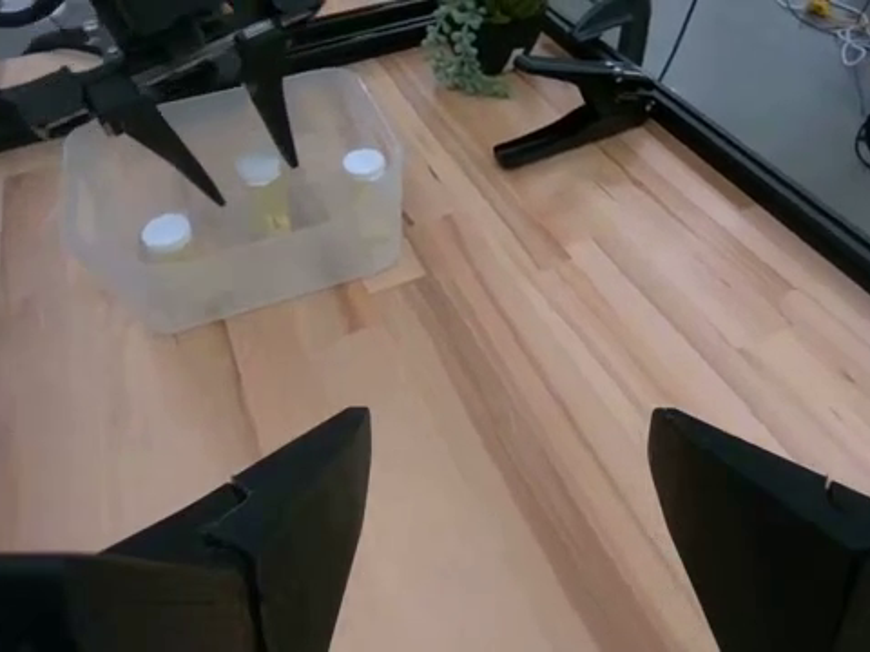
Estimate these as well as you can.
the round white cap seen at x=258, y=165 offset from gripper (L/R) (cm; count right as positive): -14.2
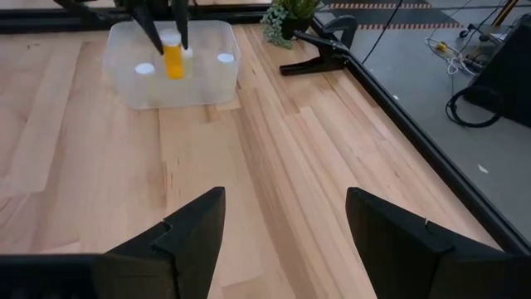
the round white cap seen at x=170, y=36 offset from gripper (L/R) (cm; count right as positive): -12.4
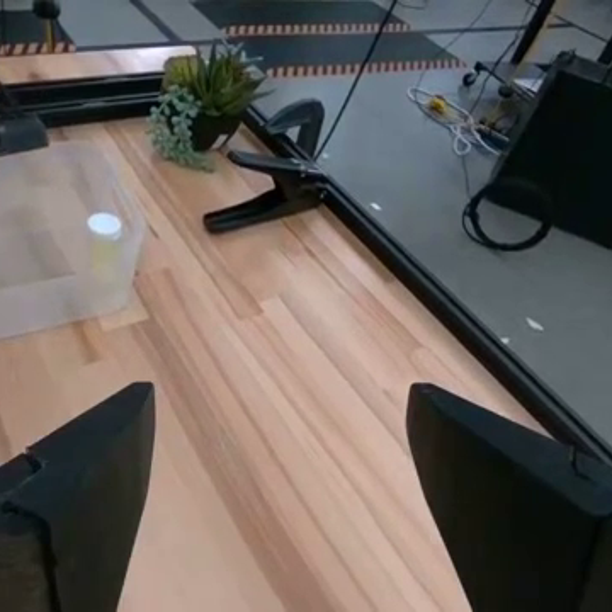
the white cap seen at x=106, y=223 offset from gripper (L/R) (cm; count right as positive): -11.5
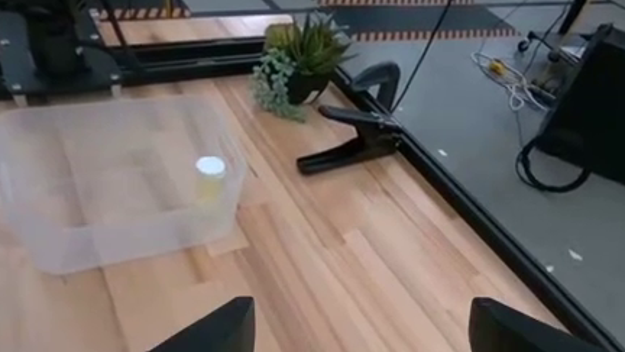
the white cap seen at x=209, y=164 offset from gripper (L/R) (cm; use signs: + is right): -12.0
